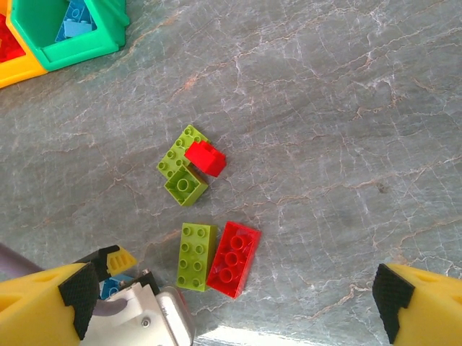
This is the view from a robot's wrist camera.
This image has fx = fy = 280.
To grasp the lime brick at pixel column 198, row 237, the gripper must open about 35mm.
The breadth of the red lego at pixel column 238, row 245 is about 34mm.
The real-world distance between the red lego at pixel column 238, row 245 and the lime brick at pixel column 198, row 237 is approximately 42mm.
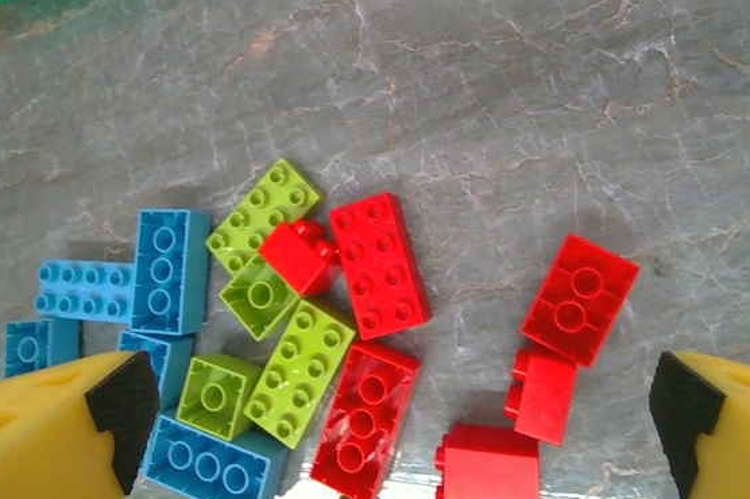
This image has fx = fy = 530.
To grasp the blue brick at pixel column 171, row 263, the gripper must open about 37mm.
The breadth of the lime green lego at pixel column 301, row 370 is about 32mm.
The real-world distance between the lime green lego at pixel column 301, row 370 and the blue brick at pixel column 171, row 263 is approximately 89mm.
